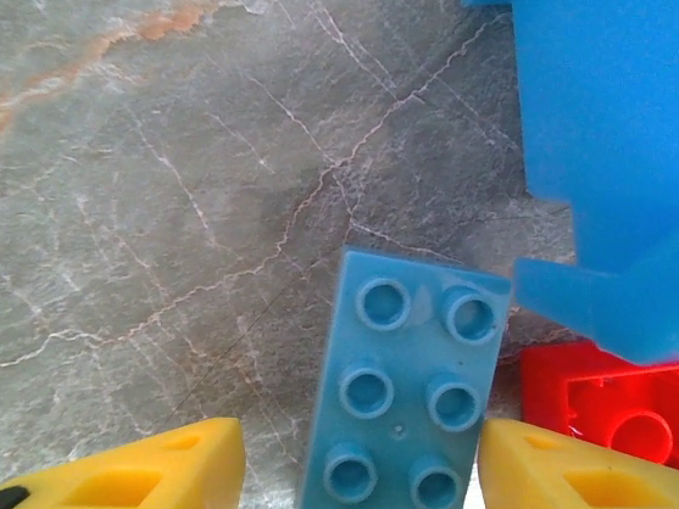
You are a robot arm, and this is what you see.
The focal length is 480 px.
If you stretched a string from the spot at (311, 352) straight to the spot at (207, 9), how long would it be? (Unit: cm) No need to be exact. Say it as you would aloud.
Answer:
Eight centimetres
the depth at the light blue brick at (402, 395)? (Unit: cm) No need to be exact. Say it as you would aloud.
Answer:
Nine centimetres
Taking 19 centimetres as the threshold, is the spot at (207, 9) beyond it from the camera? Reply YES or NO.
Answer:
NO
Taking 8 centimetres as the threshold, is the spot at (311, 352) beyond it from the camera? Reply YES or NO.
Answer:
YES
